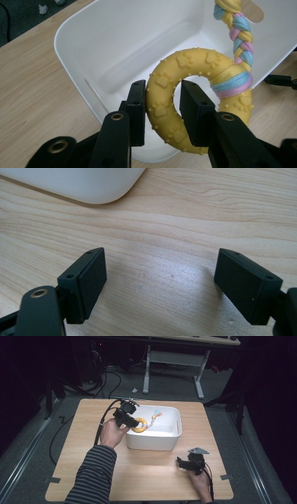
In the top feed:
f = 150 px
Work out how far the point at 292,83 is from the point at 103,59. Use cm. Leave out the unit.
32.6

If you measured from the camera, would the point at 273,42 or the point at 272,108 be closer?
point at 273,42

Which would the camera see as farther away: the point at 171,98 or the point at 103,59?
point at 103,59

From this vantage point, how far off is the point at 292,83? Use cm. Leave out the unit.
25.6

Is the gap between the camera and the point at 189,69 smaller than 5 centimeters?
Nope

